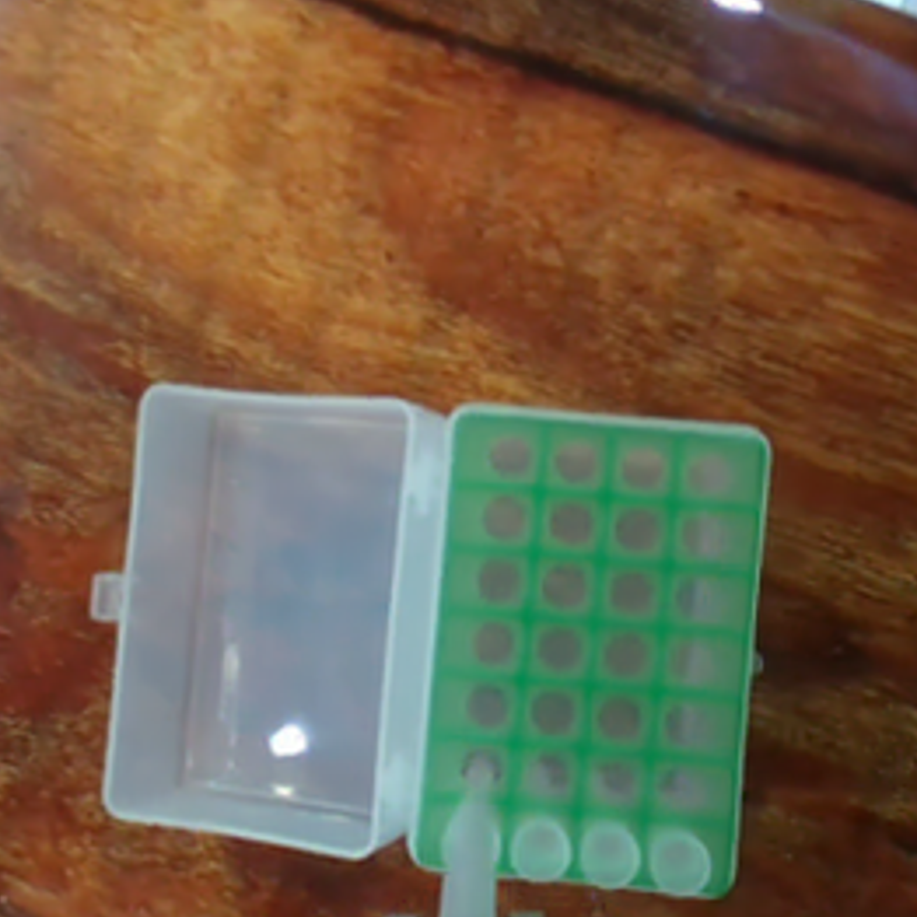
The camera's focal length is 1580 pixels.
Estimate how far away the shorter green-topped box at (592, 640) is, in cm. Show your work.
Physical span ≈ 12.3 cm
Opposite edges: (571, 881), (612, 418)
Span in pixels = √((612 - 571)² + (881 - 418)²) = 465 px
Distance from the camera = focal length · physical span / span in pixels = 1580 · 12.3 / 465 = 41.8 cm
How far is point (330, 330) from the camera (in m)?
0.557
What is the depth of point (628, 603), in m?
0.418
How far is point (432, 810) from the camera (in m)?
0.416
